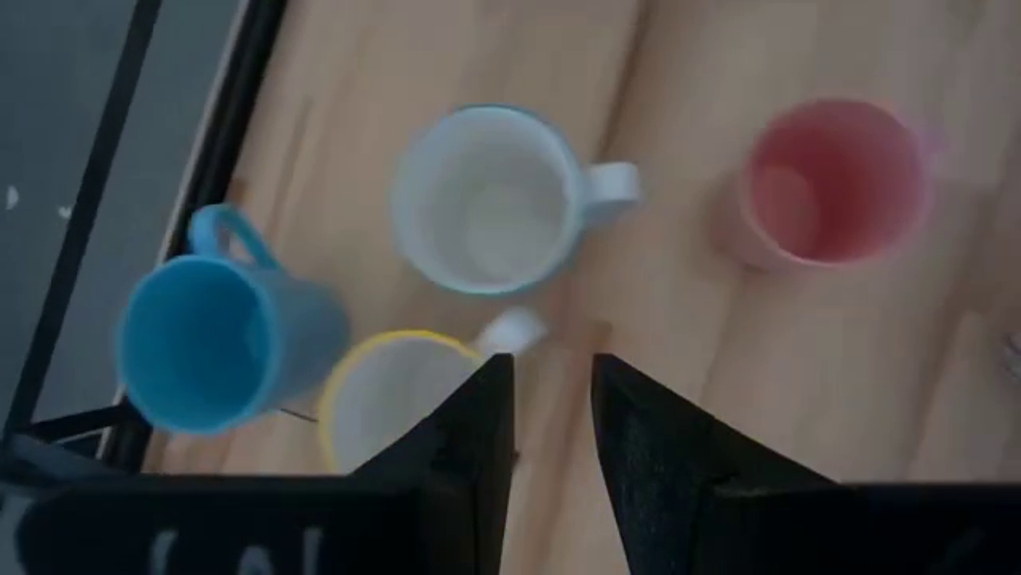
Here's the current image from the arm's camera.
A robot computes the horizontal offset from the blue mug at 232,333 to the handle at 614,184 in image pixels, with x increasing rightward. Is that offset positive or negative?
Positive.
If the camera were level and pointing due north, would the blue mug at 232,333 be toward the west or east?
West.
